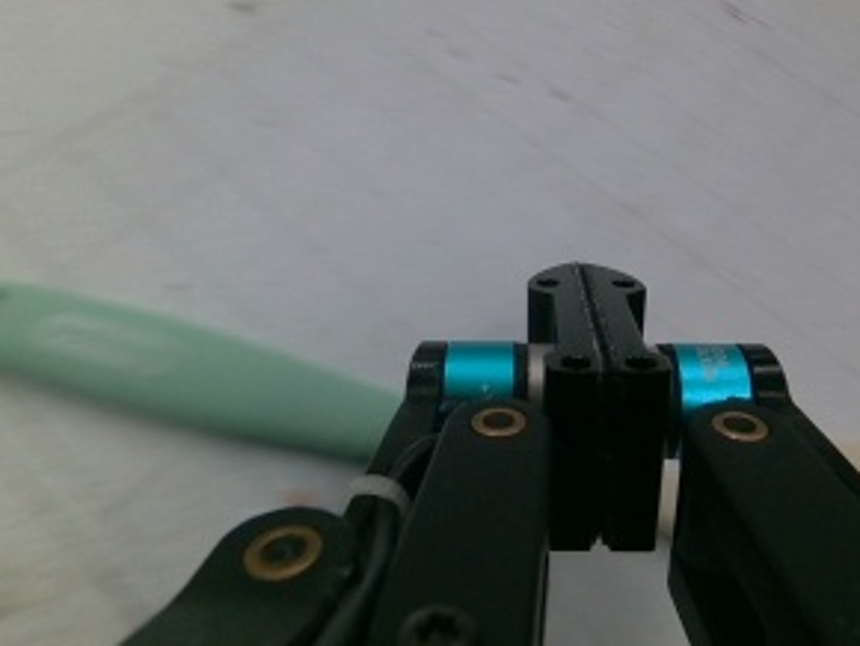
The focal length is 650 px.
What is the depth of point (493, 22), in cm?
18.2
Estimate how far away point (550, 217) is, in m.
0.151
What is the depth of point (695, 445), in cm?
6.7
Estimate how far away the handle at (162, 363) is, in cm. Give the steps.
Physical size ≈ 1.8 cm
Opposite edges: (149, 412), (175, 321)
Size in pixels = √((175 − 149)² + (412 − 321)²) = 95 px
Distance from the camera = focal length × physical size / size in pixels = 650 × 1.8 / 95 = 12.3 cm
